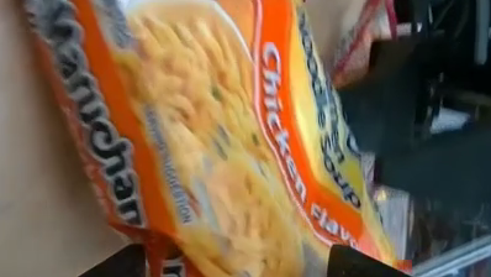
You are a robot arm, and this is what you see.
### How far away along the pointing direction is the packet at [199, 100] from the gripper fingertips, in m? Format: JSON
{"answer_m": 0.008}

